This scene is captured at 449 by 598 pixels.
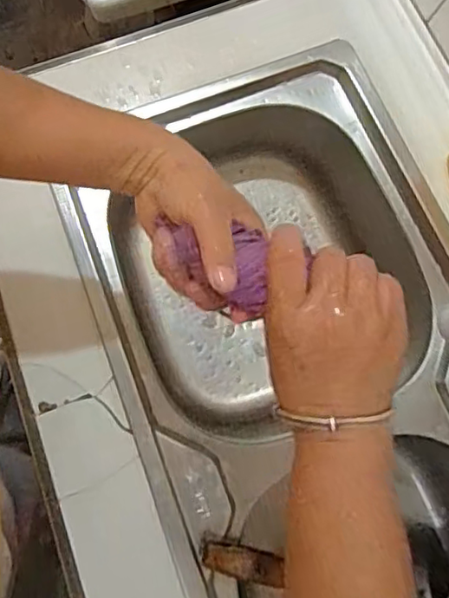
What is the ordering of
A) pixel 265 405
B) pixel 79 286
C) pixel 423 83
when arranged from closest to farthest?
1. pixel 79 286
2. pixel 423 83
3. pixel 265 405

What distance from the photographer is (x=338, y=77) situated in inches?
26.60

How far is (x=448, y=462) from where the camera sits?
0.768 meters

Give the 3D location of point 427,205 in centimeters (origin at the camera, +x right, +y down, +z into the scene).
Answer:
(22.6, -11.2, 67.8)

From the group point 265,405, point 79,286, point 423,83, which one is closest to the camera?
point 79,286

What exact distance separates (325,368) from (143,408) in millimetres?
303

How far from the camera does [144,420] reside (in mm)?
615

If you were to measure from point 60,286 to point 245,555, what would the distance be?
304mm

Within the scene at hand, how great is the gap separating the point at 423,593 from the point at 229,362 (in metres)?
0.303

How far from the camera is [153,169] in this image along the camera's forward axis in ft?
1.239

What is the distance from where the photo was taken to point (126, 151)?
36.8 centimetres

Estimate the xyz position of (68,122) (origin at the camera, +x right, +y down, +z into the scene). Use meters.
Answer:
(-0.101, -0.114, 0.347)

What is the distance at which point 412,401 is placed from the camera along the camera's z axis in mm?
677

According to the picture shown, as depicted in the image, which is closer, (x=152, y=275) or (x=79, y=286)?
(x=79, y=286)

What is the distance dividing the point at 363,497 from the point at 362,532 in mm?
16

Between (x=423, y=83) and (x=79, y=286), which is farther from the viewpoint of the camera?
(x=423, y=83)

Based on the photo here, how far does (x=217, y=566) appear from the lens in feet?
1.966

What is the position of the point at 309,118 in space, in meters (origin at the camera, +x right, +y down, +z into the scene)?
(0.103, -0.223, 0.690)

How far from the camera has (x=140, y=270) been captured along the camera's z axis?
796 millimetres

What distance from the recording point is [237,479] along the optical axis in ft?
2.092

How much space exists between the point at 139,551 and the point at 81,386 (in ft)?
0.512

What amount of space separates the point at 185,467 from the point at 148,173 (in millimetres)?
333

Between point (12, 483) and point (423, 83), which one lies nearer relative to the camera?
point (423, 83)
